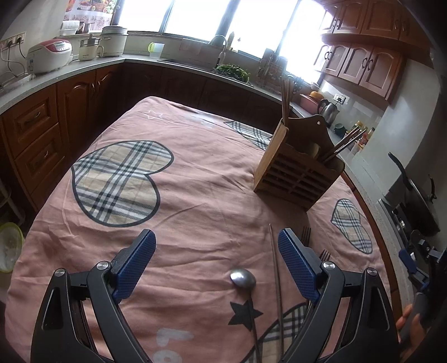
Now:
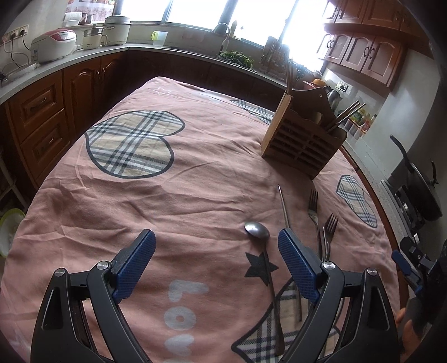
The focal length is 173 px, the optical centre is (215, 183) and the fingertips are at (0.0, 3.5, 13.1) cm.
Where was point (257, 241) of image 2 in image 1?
[242, 290]
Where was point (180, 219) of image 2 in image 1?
[165, 272]
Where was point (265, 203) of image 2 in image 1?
[254, 246]
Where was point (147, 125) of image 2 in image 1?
[133, 160]
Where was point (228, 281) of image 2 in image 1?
[211, 329]
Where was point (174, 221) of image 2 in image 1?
[159, 274]
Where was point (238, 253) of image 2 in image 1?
[222, 303]
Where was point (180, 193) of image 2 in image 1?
[165, 244]
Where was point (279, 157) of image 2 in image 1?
[272, 191]
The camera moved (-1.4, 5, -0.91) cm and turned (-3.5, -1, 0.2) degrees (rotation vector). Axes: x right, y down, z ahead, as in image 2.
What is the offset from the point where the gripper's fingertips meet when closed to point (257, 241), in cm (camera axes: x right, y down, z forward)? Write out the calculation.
Match in image 1: (242, 290)
Lens distortion: too large to triangulate
Depth by eye ≈ 20.1 cm
Right of the camera ≈ 5.3 cm
Down from the camera ≈ 7.3 cm
Offset = (right, down, depth) − fingertips = (5.3, 7.3, 20.1) − (0.0, 3.5, 13.1) = (5.3, 3.8, 7.0) cm
Between the fingers? no
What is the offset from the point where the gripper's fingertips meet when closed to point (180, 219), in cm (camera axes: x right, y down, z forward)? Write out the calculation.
Match in image 1: (165, 272)
Lens distortion: too large to triangulate
Depth by eye ≈ 18.9 cm
Right of the camera ≈ -3.9 cm
Down from the camera ≈ 4.1 cm
Offset = (right, down, depth) − fingertips = (-3.9, 4.1, 18.9) − (0.0, 3.5, 13.1) = (-3.9, 0.6, 5.8) cm
Between the fingers? no
